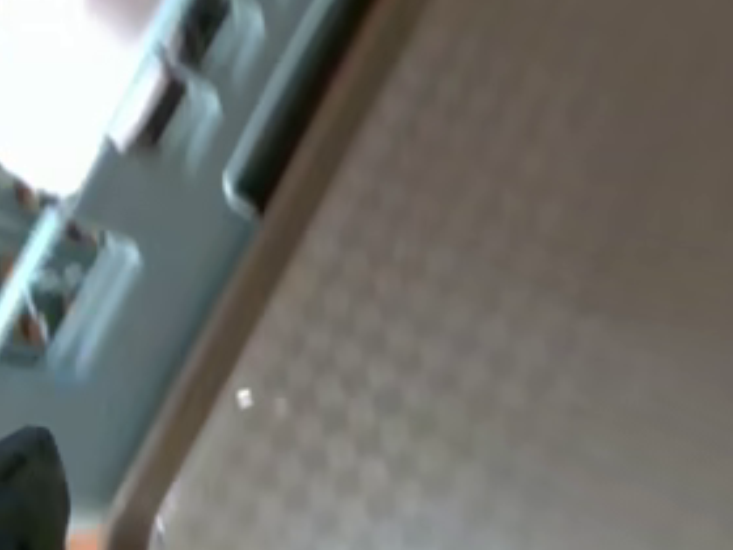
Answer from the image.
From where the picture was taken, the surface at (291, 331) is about 37.6 centimeters away.
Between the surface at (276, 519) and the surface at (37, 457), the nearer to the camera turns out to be the surface at (37, 457).
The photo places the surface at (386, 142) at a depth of 37.6 centimeters.
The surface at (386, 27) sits 38.7 centimeters from the camera.
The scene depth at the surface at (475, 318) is 33.8 centimeters.
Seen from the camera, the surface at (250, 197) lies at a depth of 38.6 centimeters.
